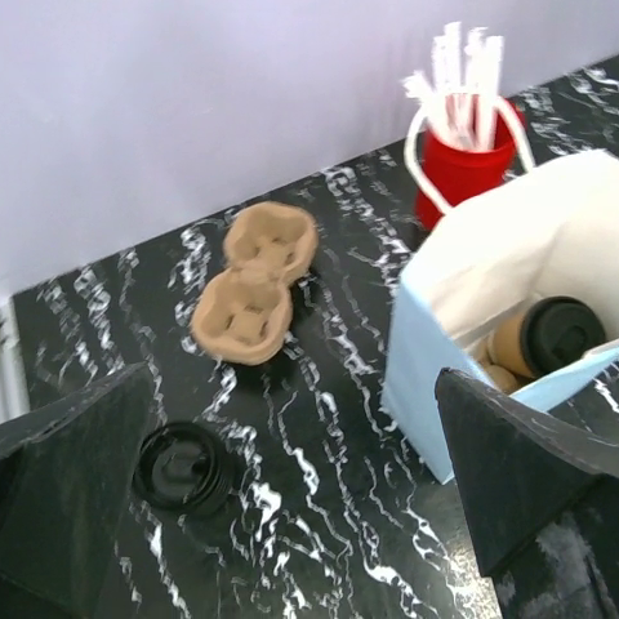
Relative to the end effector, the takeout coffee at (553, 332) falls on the right.
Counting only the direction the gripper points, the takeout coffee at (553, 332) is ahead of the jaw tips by 211 mm.
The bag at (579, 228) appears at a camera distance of 445 mm.
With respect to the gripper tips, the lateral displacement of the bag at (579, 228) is 250 mm to the right.
